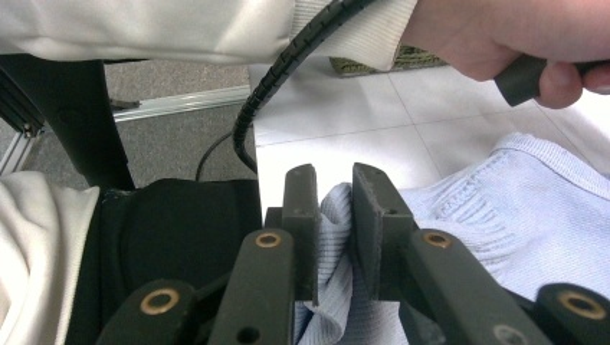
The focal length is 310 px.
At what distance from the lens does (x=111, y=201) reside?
277 millimetres

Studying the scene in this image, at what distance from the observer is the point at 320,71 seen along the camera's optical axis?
24.8cm

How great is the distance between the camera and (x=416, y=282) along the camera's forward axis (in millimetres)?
69

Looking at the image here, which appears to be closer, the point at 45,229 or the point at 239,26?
the point at 239,26

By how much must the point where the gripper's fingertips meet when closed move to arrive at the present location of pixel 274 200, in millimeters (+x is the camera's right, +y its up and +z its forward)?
(-26, -10, 69)

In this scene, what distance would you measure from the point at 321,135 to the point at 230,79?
1184 mm

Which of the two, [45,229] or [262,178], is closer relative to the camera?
[262,178]

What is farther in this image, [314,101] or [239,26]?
[314,101]

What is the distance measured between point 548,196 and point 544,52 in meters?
0.076

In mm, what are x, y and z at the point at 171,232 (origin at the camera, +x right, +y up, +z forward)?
(-109, -50, 256)

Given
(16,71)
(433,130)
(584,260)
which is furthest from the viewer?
(16,71)

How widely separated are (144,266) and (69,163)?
110.4cm

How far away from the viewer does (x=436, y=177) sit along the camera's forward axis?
0.187 metres

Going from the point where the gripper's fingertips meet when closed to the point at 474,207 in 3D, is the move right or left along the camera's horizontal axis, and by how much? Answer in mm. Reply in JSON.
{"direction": "right", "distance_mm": 77}

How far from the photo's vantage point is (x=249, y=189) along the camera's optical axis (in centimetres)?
29.7

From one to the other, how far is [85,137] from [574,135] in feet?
1.457

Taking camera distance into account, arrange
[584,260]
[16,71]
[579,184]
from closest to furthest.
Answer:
1. [584,260]
2. [579,184]
3. [16,71]

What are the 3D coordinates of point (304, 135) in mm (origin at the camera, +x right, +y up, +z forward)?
(0, 24, 209)

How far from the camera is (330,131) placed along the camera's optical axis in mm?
211

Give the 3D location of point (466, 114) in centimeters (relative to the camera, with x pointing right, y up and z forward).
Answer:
(11.3, 4.0, 21.7)

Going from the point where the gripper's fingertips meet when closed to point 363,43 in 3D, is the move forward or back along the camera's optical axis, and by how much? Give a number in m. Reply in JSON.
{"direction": "forward", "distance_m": 0.050}

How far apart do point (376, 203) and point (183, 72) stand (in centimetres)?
142.6

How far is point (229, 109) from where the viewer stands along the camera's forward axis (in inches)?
46.56

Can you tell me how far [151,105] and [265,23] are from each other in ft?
3.904

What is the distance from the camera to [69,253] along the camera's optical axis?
0.716ft

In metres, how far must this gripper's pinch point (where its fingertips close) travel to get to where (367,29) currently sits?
0.093

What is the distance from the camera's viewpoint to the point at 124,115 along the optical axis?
1172 mm
